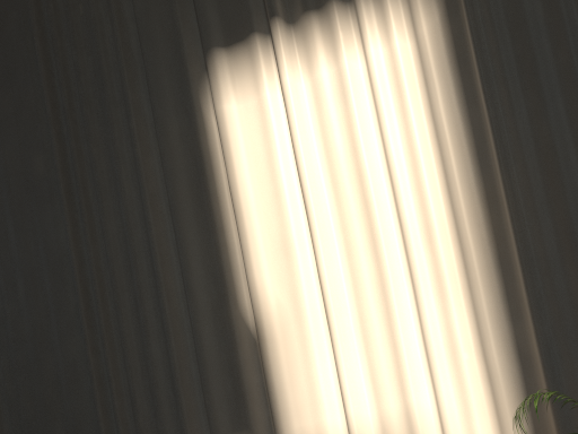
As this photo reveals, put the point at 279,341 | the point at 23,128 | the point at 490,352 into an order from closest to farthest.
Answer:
the point at 490,352, the point at 279,341, the point at 23,128

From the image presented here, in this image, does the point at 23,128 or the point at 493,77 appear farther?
the point at 23,128

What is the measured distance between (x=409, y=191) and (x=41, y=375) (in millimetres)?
3467

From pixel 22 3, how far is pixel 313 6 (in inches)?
109

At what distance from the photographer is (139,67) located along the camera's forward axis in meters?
8.14

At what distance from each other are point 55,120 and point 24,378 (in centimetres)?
216

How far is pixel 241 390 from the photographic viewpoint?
7235 millimetres

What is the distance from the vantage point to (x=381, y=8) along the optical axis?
23.6 feet

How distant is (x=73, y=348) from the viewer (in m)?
8.04

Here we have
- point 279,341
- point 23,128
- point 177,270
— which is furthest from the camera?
point 23,128

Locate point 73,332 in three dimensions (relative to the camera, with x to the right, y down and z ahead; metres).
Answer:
(-1.77, 0.94, 8.07)

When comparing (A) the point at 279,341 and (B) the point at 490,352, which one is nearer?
(B) the point at 490,352

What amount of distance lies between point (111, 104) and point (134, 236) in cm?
109

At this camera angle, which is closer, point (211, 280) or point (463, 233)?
point (463, 233)

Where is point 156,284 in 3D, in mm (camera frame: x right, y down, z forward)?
(-1032, 520, 7711)

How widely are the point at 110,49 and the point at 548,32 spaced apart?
348cm

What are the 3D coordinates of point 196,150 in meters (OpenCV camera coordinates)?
(-0.70, -0.49, 7.69)

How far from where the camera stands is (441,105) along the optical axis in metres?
6.85

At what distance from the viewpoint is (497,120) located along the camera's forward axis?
6.64 m

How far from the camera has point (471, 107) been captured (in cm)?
681

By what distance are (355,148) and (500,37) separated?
1.18 m

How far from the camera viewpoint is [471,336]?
21.6 feet

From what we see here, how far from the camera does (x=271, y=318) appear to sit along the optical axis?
7.23m
